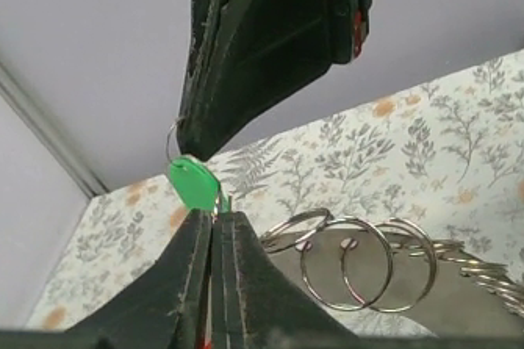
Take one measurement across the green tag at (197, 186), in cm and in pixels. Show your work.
Physical span ≈ 1.4 cm
Opposite edges: (180, 198), (213, 177)
Span in the image = √((213 - 180)² + (198 - 177)²) = 39 px
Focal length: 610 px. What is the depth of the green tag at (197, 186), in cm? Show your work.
Distance = focal length · physical span / span in the image = 610 · 1.4 / 39 = 21.9 cm
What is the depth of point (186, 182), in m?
0.22
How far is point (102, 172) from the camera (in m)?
1.05
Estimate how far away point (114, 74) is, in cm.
92.7
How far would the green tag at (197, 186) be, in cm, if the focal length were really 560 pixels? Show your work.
Distance = focal length · physical span / span in the image = 560 · 1.4 / 39 = 20.1 cm
